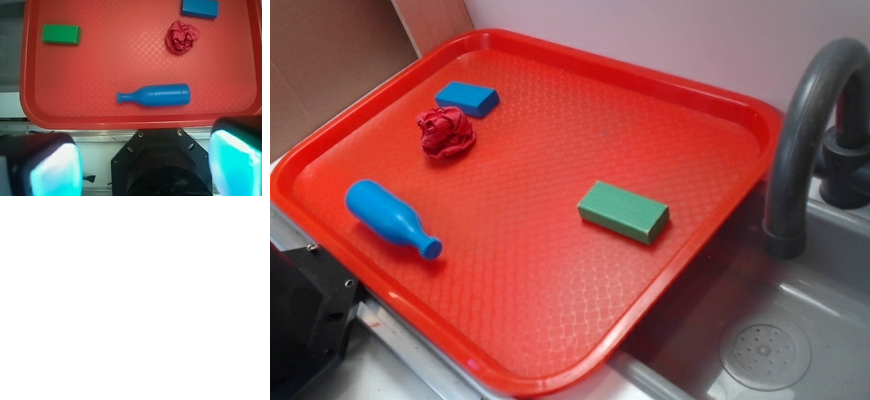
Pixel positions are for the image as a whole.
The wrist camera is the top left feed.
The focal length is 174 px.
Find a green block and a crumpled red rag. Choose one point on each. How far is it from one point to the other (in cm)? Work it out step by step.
Green block: at (61, 33), depth: about 27.9 cm
Crumpled red rag: at (182, 36), depth: about 26.2 cm
Offset in the image plane: about 19.4 cm
Depth offset = 27.9 - 26.2 = 1.7 cm
Straight-line distance = sqrt(offset in the image plane^2 + depth offset^2) = sqrt(19.4^2 + 1.7^2) = 19.5 cm
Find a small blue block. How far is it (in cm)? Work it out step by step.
Location: (199, 7)
Opposite edges: (182, 4), (218, 10)
Apparent size = sqrt((218 - 182)^2 + (10 - 4)^2) = 36 px
Actual size: about 6.3 cm
Distance = focal length * actual size / apparent size = 174 * 6.3 / 36 = 30.5 cm
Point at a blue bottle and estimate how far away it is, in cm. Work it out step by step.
Location: (156, 95)
Opposite edges: (116, 98), (189, 94)
Apparent size = sqrt((189 - 116)^2 + (98 - 94)^2) = 73 px
Actual size: about 11.1 cm
Distance = focal length * actual size / apparent size = 174 * 11.1 / 73 = 26.5 cm
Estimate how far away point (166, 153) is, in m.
0.234
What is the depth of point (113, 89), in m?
0.285
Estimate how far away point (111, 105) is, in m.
0.283
